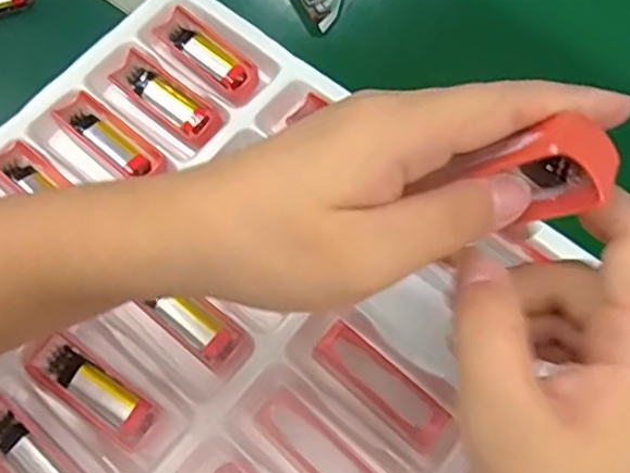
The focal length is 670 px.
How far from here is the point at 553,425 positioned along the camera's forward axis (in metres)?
0.204

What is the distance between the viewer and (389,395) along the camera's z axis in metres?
0.372

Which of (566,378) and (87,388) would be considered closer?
(566,378)

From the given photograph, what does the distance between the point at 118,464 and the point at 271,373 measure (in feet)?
0.302

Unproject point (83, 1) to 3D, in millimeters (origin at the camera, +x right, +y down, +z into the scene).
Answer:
(-198, -201, 558)

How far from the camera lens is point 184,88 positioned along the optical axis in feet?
1.445

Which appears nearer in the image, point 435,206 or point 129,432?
point 435,206

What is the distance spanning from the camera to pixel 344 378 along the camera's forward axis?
0.376 m

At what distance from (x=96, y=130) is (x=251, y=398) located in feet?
0.659

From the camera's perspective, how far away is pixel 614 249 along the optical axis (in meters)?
0.222

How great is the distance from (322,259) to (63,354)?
231 mm

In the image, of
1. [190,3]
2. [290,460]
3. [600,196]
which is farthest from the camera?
[190,3]

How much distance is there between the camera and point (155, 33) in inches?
18.16

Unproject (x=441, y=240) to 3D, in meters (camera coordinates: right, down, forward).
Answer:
(0.041, 0.001, 0.221)

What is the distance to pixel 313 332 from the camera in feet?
1.245

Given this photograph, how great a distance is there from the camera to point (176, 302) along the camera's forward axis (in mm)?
385

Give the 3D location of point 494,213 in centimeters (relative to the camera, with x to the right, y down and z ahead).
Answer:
(6.1, -0.8, 22.9)

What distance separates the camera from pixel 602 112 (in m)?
0.228

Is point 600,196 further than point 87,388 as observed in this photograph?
No

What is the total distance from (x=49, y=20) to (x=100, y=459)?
365 mm

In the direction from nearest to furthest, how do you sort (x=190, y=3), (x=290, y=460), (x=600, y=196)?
(x=600, y=196)
(x=290, y=460)
(x=190, y=3)

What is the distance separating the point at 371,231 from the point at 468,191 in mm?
36

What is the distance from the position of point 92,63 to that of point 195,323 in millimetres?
197
